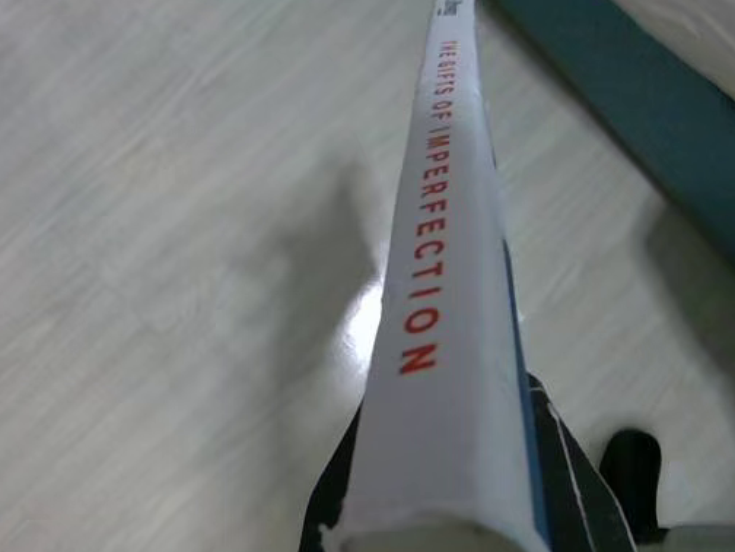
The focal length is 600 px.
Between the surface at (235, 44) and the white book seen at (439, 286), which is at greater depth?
the surface at (235, 44)
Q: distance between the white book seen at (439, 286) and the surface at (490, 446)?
~2.6 cm
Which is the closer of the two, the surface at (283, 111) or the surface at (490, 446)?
the surface at (490, 446)
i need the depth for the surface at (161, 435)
~64.2 cm
